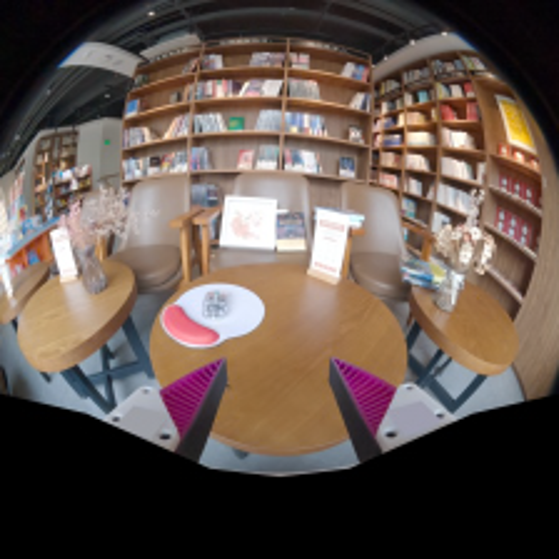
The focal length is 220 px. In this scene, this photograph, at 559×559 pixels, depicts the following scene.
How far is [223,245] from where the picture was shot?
3.756 ft

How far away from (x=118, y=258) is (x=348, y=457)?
1.469 meters

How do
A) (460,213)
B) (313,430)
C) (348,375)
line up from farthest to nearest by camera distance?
(460,213) → (313,430) → (348,375)

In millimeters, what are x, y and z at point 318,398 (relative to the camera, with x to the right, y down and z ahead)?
(66, 206, 333)

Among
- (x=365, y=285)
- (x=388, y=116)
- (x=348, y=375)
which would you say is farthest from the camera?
(x=388, y=116)

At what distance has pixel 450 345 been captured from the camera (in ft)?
1.464

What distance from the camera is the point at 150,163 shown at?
5.861 feet

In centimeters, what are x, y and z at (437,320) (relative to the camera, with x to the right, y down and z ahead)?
(48.4, 12.9, 52.9)

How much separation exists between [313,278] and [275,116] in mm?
1782

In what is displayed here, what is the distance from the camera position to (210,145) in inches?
77.21

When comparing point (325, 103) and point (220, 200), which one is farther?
point (220, 200)

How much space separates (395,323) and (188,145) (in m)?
2.187

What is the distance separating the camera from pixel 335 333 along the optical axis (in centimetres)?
48.4

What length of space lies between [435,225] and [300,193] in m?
2.009

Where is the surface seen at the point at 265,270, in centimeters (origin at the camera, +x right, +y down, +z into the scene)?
(-4.7, -2.6, 73.6)

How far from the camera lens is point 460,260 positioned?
1.433 feet

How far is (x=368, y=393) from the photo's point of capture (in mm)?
101

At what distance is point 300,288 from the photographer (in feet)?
2.132

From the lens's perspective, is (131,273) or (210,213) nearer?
(131,273)

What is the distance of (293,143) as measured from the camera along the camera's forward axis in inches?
78.33

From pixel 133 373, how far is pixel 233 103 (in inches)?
92.63

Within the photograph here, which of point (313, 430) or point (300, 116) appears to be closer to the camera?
point (313, 430)

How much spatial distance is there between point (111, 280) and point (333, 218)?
0.762m
